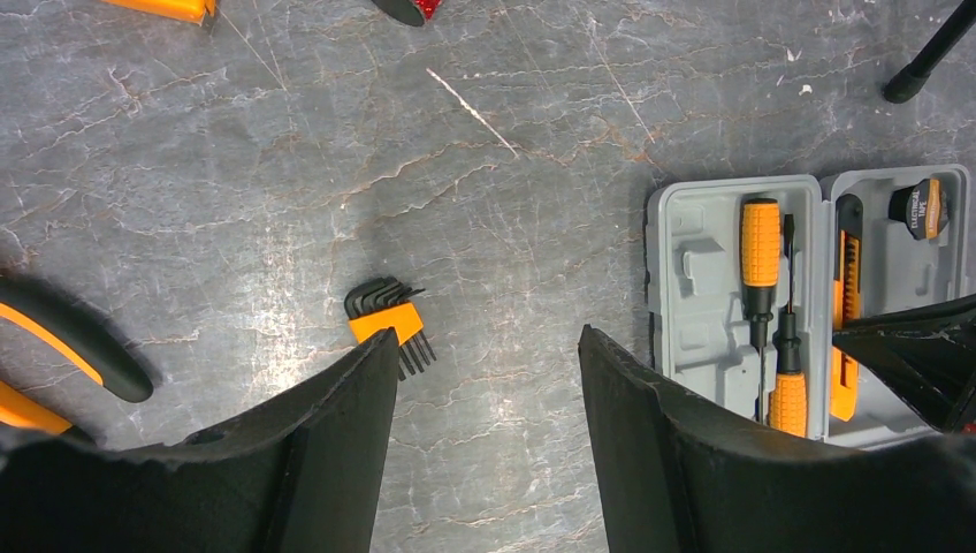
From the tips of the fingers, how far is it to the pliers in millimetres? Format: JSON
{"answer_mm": 219}

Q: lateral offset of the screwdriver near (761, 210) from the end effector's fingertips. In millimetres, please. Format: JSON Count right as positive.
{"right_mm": 169}

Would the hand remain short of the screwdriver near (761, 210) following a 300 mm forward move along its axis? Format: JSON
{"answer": false}

